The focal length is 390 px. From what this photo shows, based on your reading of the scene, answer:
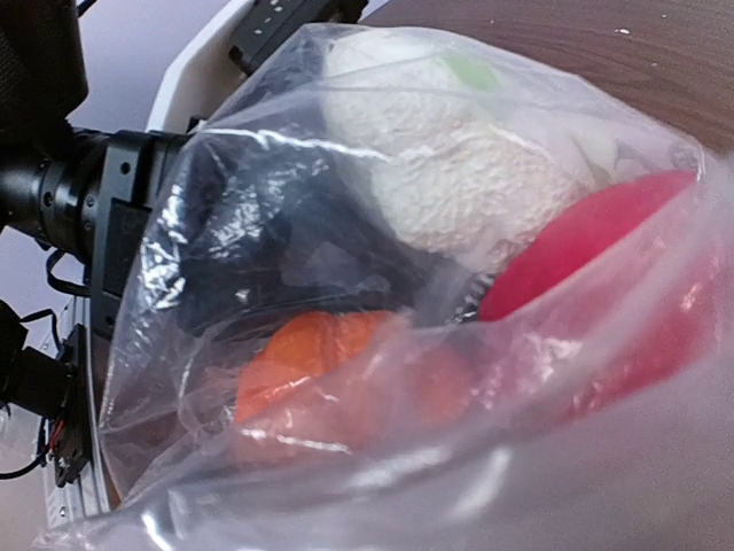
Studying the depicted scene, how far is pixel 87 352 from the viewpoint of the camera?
1.125 ft

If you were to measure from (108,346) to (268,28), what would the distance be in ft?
1.16

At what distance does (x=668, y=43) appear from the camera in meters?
0.19

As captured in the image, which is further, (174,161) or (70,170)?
(70,170)

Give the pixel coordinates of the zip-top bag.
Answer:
(345, 460)

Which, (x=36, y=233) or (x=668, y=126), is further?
(x=668, y=126)

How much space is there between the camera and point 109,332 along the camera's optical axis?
0.10m

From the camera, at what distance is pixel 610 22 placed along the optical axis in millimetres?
224

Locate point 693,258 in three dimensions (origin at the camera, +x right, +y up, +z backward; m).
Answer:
(0.125, 0.006, -0.116)

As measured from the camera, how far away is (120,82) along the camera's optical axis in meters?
0.37

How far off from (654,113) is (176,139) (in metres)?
0.23

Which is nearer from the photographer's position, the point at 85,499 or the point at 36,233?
the point at 36,233

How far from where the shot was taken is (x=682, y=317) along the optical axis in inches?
4.22

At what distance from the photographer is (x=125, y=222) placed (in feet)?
0.30

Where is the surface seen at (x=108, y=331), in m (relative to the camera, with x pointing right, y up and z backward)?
(-0.081, -0.018, -0.100)

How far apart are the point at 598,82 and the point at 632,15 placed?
11.1cm

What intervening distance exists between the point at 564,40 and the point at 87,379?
1.736 feet

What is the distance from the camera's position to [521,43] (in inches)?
10.16
